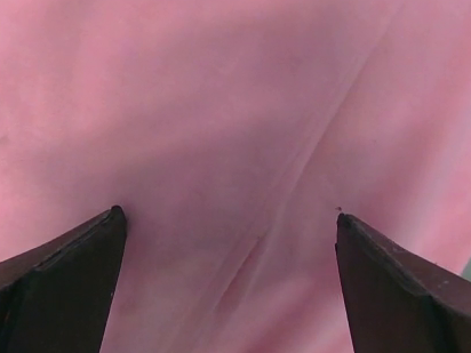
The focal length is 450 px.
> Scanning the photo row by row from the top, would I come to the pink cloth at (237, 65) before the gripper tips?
Yes.
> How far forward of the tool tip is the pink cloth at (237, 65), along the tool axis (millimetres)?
About 47 mm.
